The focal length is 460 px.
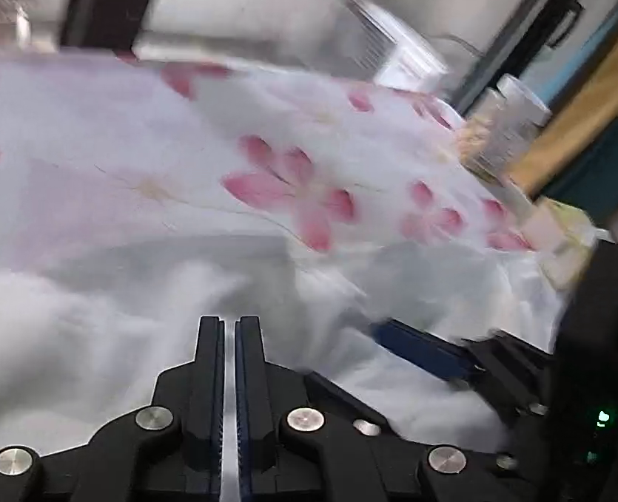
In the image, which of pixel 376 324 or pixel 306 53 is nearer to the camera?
pixel 376 324

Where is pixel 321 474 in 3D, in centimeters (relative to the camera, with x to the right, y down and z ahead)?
(0.4, 3.9, 7.4)

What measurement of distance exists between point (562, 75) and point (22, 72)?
3.492 ft

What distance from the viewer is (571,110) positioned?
32.05 inches

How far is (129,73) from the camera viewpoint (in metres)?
0.308

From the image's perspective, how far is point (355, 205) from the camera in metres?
0.345

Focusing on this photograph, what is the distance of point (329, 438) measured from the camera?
0.261 feet

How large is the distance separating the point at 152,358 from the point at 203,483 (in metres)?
0.105

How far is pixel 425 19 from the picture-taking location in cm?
211.7

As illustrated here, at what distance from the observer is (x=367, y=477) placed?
0.229 ft

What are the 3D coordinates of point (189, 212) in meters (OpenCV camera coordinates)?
(-0.070, -0.022, 0.258)

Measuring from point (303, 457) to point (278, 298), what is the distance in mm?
138

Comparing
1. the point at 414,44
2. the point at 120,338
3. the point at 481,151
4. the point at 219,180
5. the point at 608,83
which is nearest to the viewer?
the point at 120,338

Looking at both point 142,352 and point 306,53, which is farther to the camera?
point 306,53

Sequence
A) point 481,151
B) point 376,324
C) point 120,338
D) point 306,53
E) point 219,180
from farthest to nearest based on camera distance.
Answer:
point 306,53 > point 481,151 > point 219,180 > point 376,324 > point 120,338

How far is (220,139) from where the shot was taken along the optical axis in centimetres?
31.4

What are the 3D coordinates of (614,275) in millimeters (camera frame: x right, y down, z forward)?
(103, 10, 127)

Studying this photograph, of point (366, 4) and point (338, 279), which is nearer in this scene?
point (338, 279)

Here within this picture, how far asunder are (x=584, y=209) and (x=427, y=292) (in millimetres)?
841

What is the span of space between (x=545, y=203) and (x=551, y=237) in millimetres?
39

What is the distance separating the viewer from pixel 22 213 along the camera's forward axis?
19.8 centimetres

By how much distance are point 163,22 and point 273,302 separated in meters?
1.980

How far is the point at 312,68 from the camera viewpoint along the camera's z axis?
231.1cm
